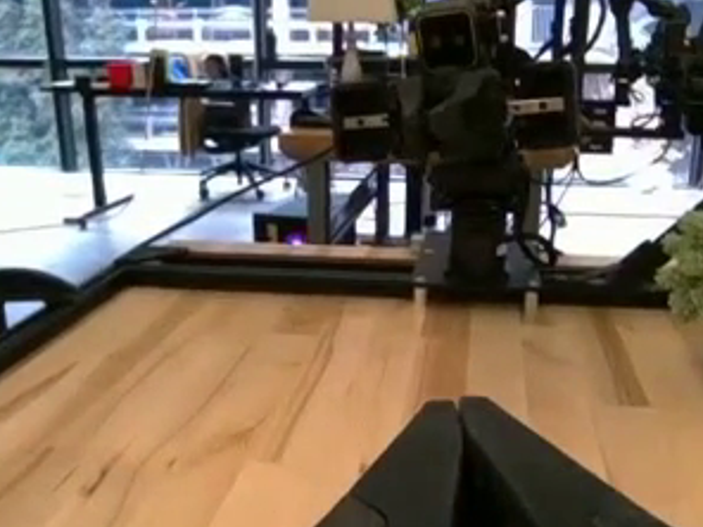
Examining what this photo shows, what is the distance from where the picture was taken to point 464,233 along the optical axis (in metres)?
0.743

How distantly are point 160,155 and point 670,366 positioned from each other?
3797mm

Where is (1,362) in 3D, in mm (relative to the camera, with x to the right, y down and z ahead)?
(-274, 78, 612)

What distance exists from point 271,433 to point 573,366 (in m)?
0.248

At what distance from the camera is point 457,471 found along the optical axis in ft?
0.264

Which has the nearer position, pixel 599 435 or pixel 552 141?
pixel 599 435

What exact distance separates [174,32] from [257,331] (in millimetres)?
3644

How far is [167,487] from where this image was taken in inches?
17.62

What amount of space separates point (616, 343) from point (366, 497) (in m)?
0.618

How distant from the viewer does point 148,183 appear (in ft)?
13.679

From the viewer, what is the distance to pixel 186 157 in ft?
13.170

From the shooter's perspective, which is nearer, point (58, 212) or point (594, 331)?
point (594, 331)

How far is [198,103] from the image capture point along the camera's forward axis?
3.665 metres

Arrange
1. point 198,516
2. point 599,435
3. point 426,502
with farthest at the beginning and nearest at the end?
point 599,435 > point 198,516 > point 426,502

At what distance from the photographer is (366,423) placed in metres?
0.520

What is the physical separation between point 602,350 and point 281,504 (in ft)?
1.072

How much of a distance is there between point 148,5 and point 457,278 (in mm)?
3698

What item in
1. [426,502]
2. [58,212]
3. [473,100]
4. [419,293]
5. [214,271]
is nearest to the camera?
[426,502]

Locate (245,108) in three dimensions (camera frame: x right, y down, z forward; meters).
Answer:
(-0.486, -0.717, 3.642)

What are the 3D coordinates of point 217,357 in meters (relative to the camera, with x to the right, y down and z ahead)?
(-0.109, 0.077, 0.633)

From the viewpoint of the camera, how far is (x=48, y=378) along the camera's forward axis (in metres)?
0.597

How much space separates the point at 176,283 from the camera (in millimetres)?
814

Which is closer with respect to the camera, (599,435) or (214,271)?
(599,435)
